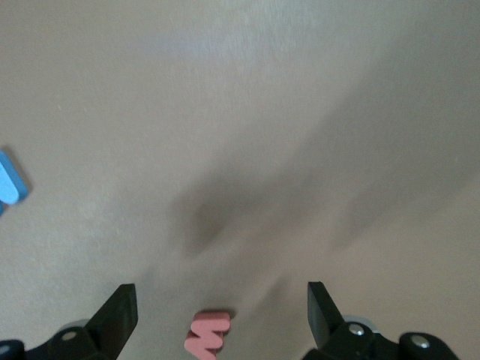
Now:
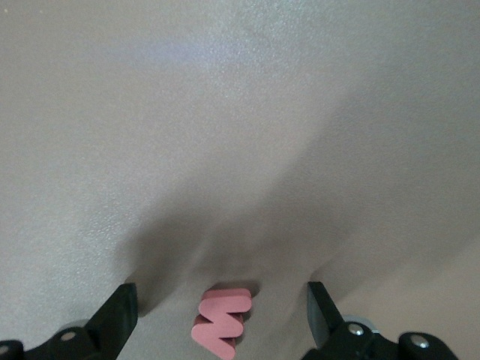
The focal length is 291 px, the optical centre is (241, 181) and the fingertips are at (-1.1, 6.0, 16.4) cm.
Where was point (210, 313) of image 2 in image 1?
[199, 330]
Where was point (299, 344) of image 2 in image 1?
[273, 355]
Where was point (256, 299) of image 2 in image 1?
[233, 321]
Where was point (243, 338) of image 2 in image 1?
[222, 350]
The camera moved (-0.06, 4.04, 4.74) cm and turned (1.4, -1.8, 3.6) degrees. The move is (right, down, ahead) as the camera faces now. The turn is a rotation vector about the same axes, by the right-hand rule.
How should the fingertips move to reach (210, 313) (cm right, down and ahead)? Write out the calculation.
In image 1: (199, 330)
Lens distortion: small
Without the rotation = (199, 330) rotated by (-1.4, 1.8, -3.6) degrees = (218, 341)
Parallax in y = 341 − 313 = 28 px
Pixels from centre = 341 − 181 = 160 px
Depth = (focal length × move down − pixels from centre × move ahead) / parallax = (291 × 4.04 − 160 × 4.74) / 28 = (1175.64 − 758.4) / 28 = 417.24 / 28 = 14.9 cm
Right of the camera = (x − centre x) × depth / focal length = (210 − 241) × 14.9 / 291 = -1.6 cm
Down from the camera = (y − centre y) × depth / focal length = (313 − 181) × 14.9 / 291 = 6.8 cm
From the fingertips = (right, down, depth) − fingertips = (-1.6, 6.8, 14.9) − (-1.1, 6.0, 16.4) = (-0.5, 0.8, -1.5) cm
Between the fingers? yes
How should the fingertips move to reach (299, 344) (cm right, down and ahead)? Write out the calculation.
In image 1: (273, 355)
Lens distortion: too large to triangulate
Depth by eye ≈ 15.1 cm
Right of the camera = (x − centre x) × depth / focal length = (299 − 241) × 15.1 / 291 = 3.0 cm
Down from the camera = (y − centre y) × depth / focal length = (344 − 181) × 15.1 / 291 = 8.5 cm
From the fingertips = (right, down, depth) − fingertips = (3.0, 8.5, 15.1) − (-1.1, 6.0, 16.4) = (4.1, 2.5, -1.3) cm
Between the fingers? no
